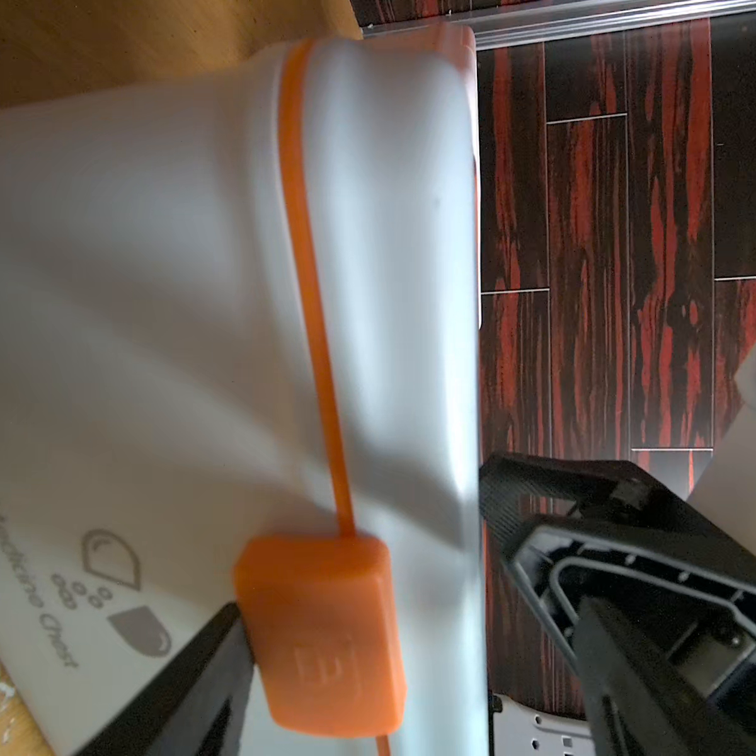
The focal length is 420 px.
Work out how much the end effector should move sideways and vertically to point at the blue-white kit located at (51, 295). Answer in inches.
You'd go 2.8 inches to the left and 2.5 inches up.
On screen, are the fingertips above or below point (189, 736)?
The fingertips appear above point (189, 736) in the photo.
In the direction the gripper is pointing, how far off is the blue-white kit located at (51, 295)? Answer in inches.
The blue-white kit located at (51, 295) is 0.8 inches ahead.
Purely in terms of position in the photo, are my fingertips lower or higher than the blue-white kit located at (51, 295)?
In the photo, the fingertips appear lower than the blue-white kit located at (51, 295).
